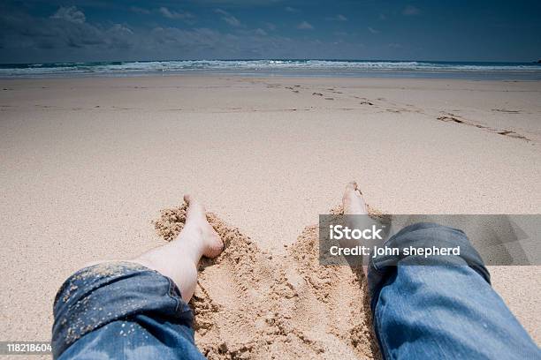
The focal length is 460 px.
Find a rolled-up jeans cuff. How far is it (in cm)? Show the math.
Position in the image: (113, 301)
Edge pixels: (53, 311), (177, 288)
Size in the image = √((177 - 53)² + (311 - 288)²) = 126 px
Actual size ≈ 17.0 cm
Distance = focal length · actual size / size in the image = 460 · 17.0 / 126 = 62.1 cm
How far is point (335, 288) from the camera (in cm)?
84.4
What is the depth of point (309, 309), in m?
0.789
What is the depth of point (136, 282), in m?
0.643
